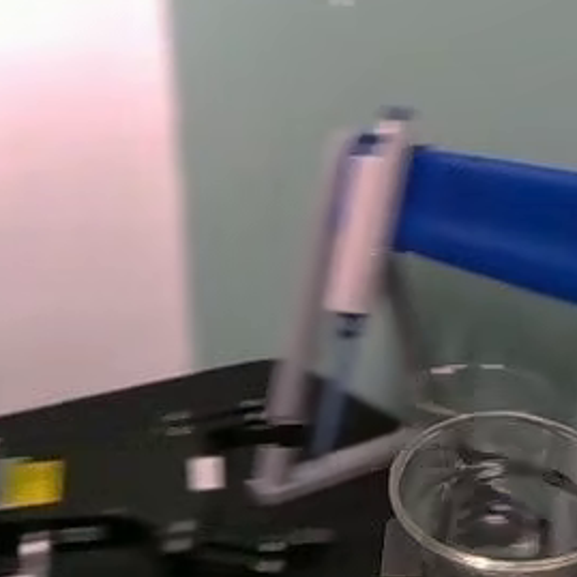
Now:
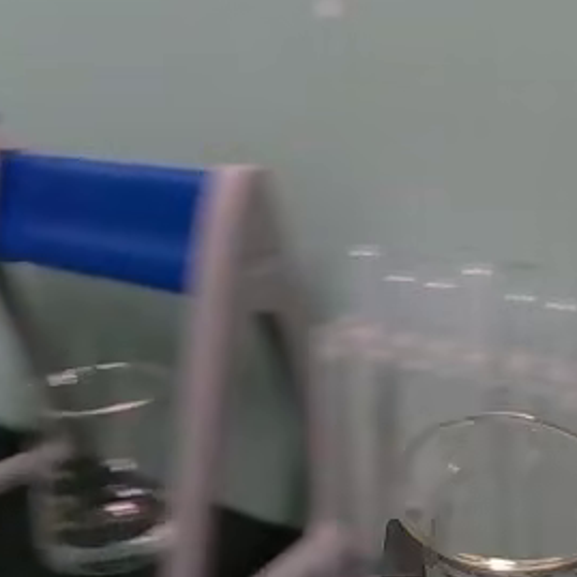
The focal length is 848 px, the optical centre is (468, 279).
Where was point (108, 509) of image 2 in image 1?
[479, 513]
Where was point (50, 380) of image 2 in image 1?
[428, 372]
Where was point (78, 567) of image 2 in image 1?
hidden
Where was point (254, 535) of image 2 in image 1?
out of view
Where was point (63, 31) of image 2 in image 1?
[474, 31]
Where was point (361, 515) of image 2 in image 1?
out of view
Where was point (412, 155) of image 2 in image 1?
out of view
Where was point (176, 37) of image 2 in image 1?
out of view
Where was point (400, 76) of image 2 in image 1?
out of view
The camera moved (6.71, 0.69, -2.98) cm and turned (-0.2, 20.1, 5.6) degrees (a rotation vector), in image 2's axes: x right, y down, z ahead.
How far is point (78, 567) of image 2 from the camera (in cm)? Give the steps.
Same point in image 1: hidden, so can't triangulate
Depth by eye ≈ 53.7 cm
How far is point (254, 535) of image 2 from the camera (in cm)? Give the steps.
Same point in image 1: out of view, so can't triangulate
Depth by eye ≈ 59.3 cm
